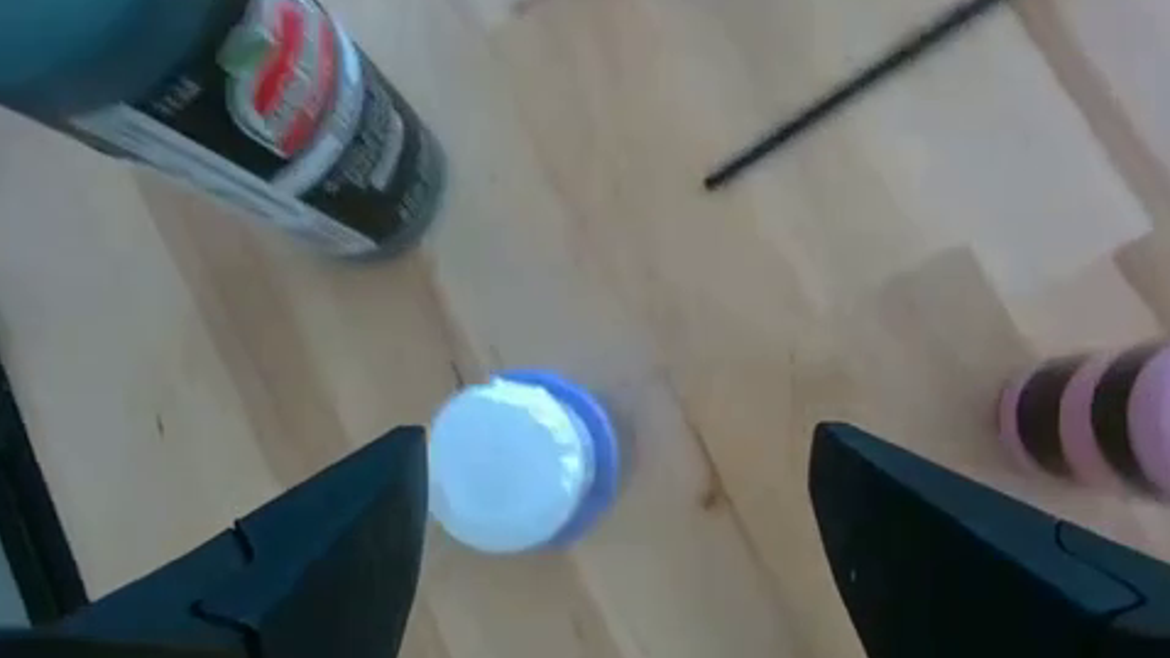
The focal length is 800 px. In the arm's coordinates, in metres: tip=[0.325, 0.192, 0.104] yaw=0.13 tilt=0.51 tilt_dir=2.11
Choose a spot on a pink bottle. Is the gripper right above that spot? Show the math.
Pink bottle: at (1166, 414)
Where the gripper would land: (691, 439)
Error right in the image ~ 0.085 m
Error up in the image ~ 0.007 m
Image right, in the arm's axes = (cos(yaw), sin(yaw)) = (cos(0.13), sin(0.13)) = (0.992, 0.130)
Image up, in the arm's axes = (-sin(yaw), cos(yaw)) = (-0.130, 0.992)
Move = error right * image right + error up * image up = 0.085 * (0.992, 0.130) + 0.007 * (-0.130, 0.992) = (0.083, 0.018) m
New position = tip + move = (0.325, 0.192) + (0.083, 0.018) = (0.408, 0.210) m
Distance to move = sqrt(0.083**2 + 0.018**2) = 0.085 m
Lined up (within 0.02 m)? 0.085 >= 0.02, so no
